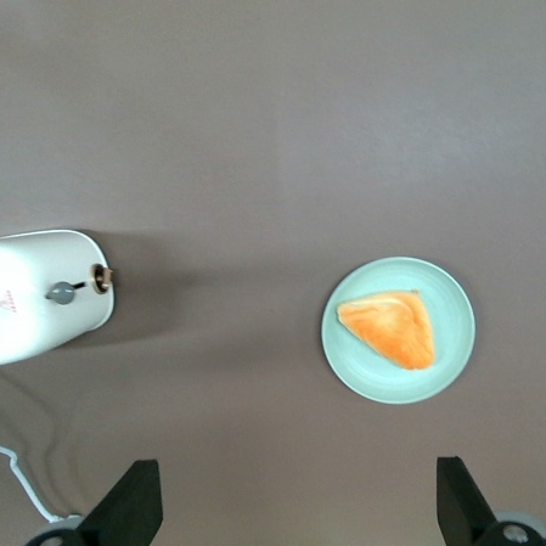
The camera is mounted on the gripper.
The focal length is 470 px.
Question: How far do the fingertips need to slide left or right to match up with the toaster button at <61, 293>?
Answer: Left by 27.1 centimetres

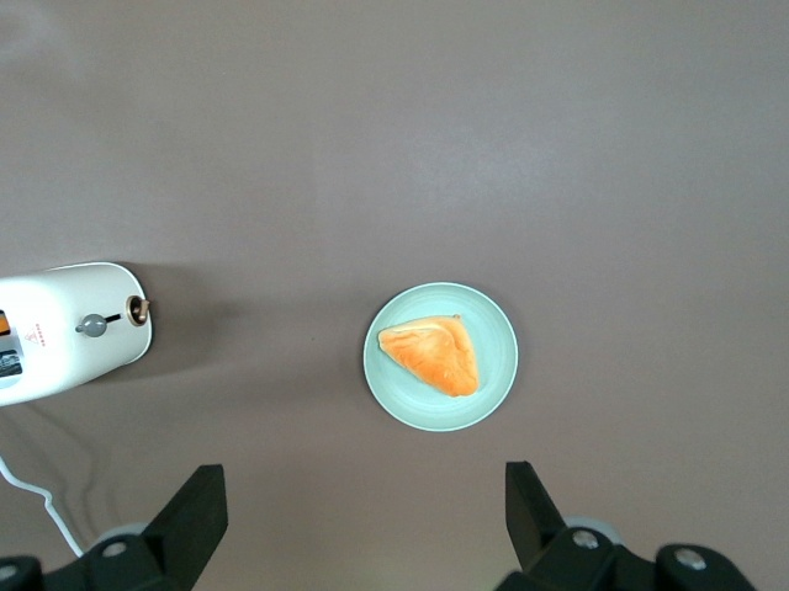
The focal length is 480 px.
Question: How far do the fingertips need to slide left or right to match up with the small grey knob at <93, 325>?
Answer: Left by 30.6 centimetres

